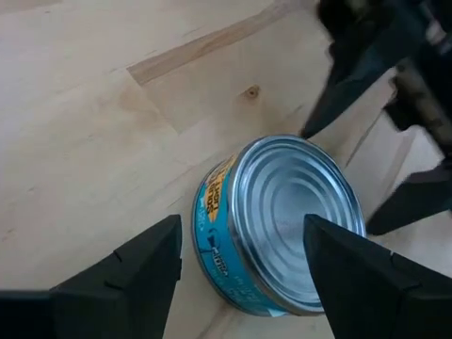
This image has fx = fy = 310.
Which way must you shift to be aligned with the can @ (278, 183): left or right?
Right
